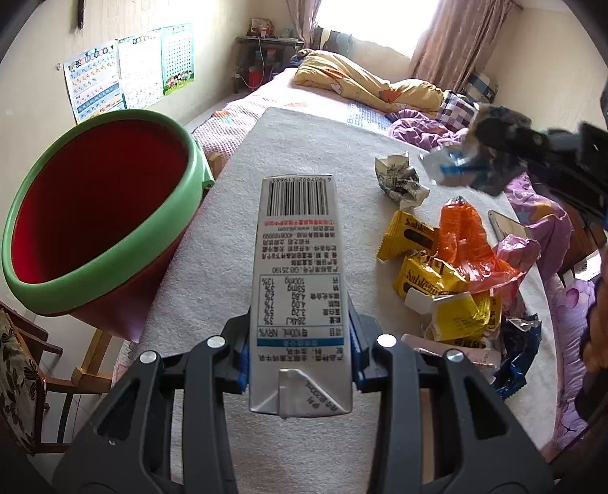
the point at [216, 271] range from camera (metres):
0.164
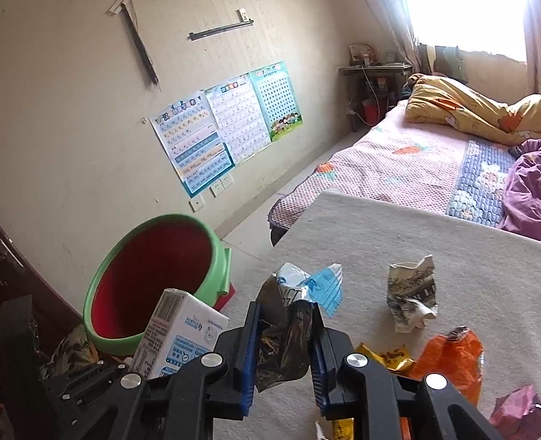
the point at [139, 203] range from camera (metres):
1.305
